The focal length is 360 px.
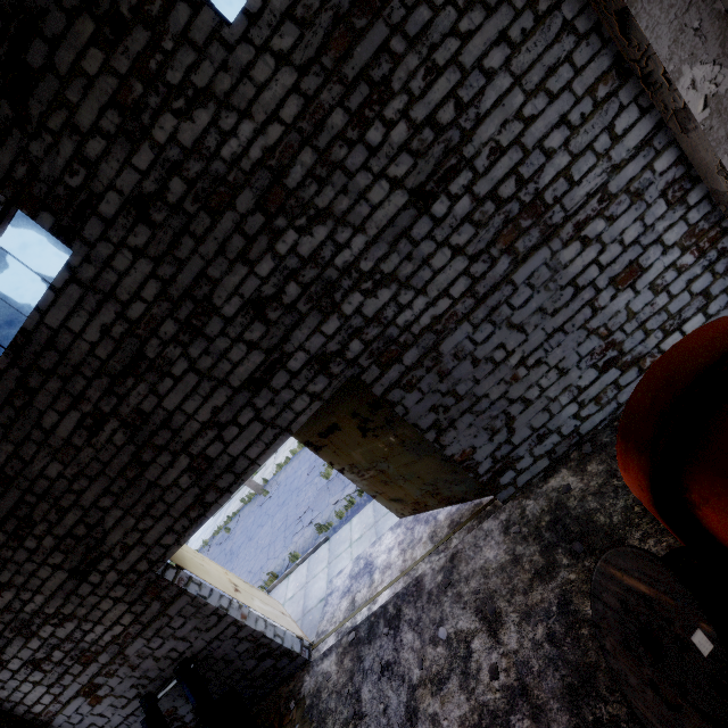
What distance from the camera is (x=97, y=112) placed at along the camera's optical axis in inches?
180

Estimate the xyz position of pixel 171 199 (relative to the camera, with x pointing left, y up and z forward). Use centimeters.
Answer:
(261, 223, 493)

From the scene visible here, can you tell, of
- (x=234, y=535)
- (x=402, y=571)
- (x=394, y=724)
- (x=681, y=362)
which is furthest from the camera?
(x=234, y=535)

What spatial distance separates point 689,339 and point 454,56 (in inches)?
168

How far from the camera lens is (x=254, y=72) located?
4523mm

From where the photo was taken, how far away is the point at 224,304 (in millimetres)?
5414

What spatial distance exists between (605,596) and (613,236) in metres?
4.74

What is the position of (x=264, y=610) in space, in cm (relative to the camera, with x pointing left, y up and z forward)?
(229, -567, 838)

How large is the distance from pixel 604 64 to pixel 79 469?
9.84m

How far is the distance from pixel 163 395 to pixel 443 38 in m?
6.31

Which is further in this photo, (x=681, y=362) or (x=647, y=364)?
(x=647, y=364)

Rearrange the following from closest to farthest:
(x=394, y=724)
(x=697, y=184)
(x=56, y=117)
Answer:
(x=56, y=117) < (x=697, y=184) < (x=394, y=724)

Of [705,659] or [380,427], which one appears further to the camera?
[380,427]

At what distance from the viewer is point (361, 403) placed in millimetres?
6645

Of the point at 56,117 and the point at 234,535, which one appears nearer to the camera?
the point at 56,117

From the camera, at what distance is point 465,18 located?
4.45m

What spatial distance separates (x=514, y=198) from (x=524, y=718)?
22.0ft

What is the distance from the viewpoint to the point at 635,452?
11.9 feet

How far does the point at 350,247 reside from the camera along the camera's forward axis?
5238 millimetres

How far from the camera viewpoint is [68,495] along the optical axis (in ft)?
20.8

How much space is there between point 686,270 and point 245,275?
6676mm

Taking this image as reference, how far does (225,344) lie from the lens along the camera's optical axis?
18.4ft

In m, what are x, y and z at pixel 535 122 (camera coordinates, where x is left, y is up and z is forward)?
(-2.28, 3.22, 4.84)
